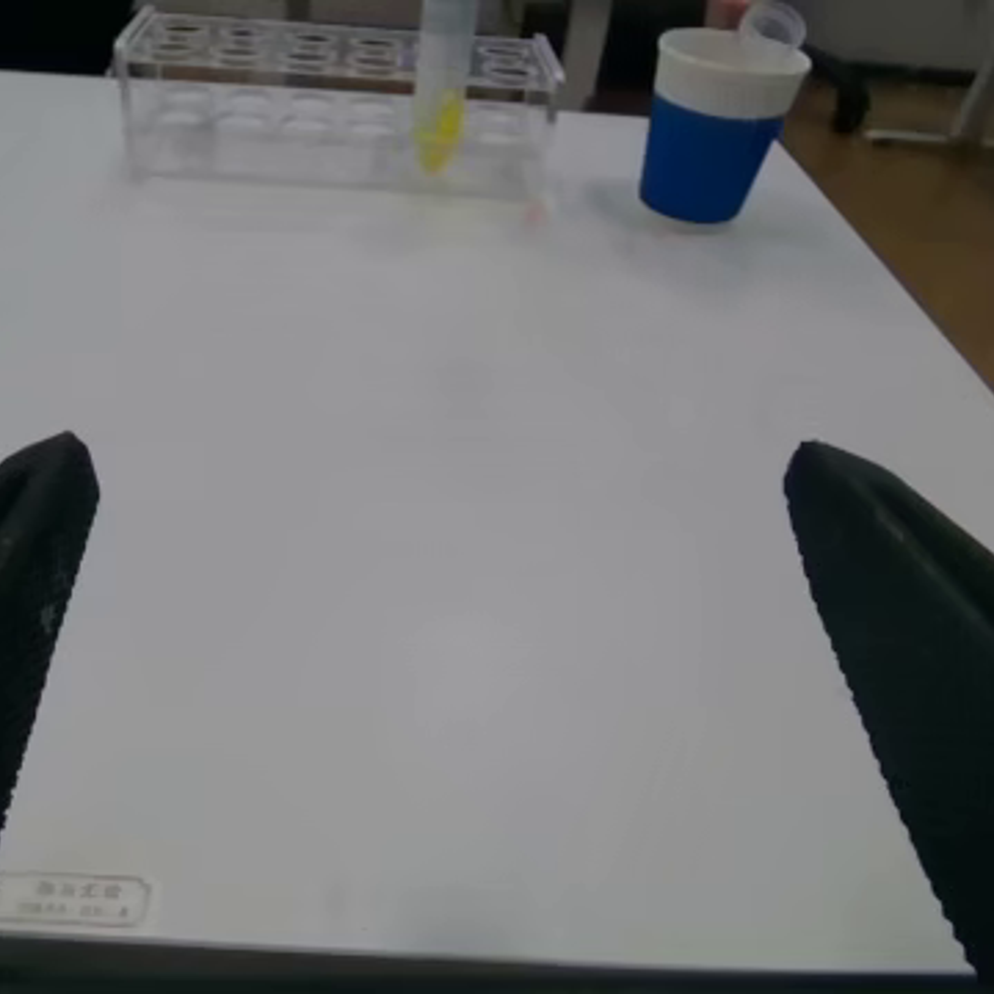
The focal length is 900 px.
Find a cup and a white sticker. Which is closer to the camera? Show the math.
Cup: at (727, 81), depth: about 45.4 cm
White sticker: at (89, 901), depth: about 21.9 cm
Compare the depths: 21.9 < 45.4
Closer to the camera: white sticker
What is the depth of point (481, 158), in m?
0.518
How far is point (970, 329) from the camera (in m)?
1.917
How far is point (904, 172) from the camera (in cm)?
254.2
